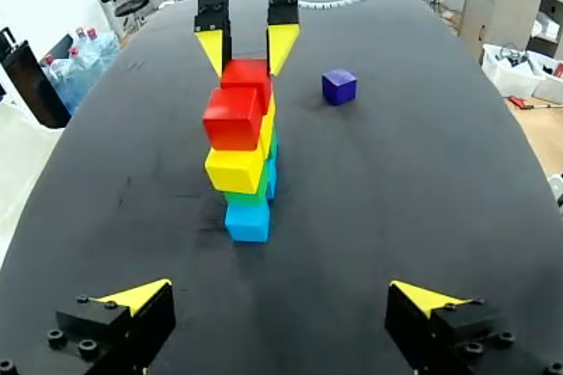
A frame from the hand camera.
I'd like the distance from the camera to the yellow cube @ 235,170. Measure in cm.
18.8cm

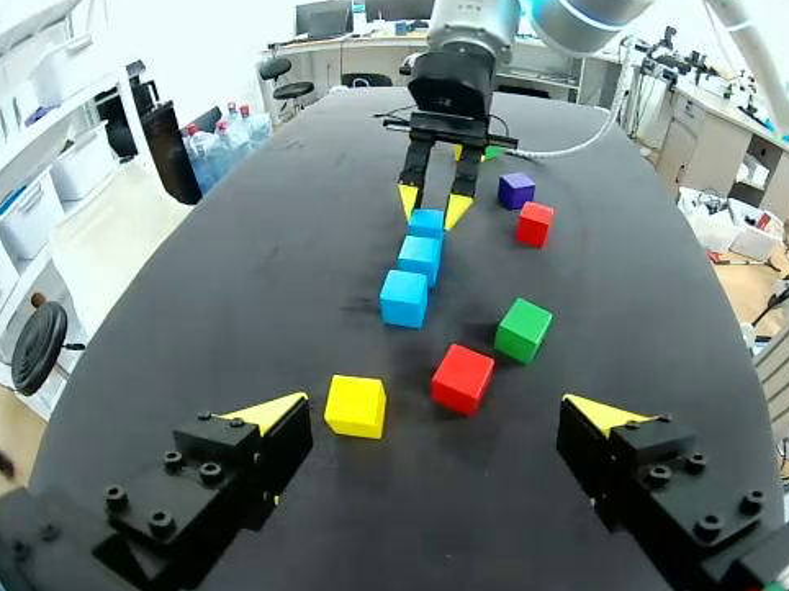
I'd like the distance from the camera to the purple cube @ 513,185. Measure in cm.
36.3cm

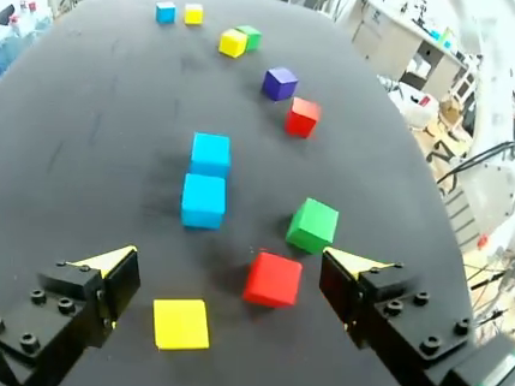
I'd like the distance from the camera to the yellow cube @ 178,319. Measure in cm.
12.7cm

